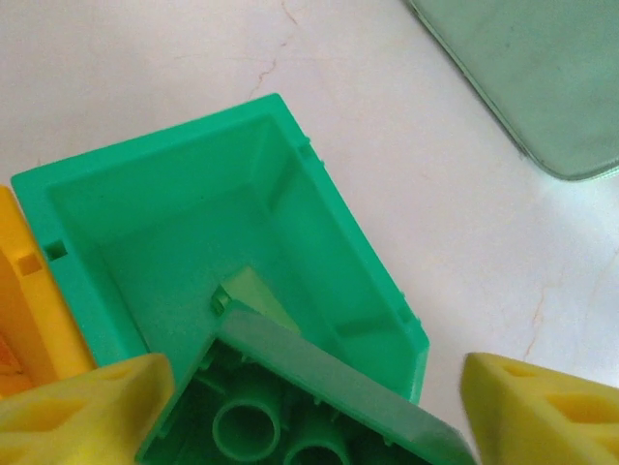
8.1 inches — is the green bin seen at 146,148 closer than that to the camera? Yes.
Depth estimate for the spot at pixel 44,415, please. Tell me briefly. It's roughly 3 inches from the lens.
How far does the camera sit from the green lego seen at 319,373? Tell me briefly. Looks like 3 inches.
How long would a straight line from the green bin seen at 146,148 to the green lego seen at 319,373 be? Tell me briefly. 5 inches or so.
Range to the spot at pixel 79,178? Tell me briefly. That's 6 inches.
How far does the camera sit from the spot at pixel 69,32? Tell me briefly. The depth is 10 inches.
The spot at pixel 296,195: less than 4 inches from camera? No.
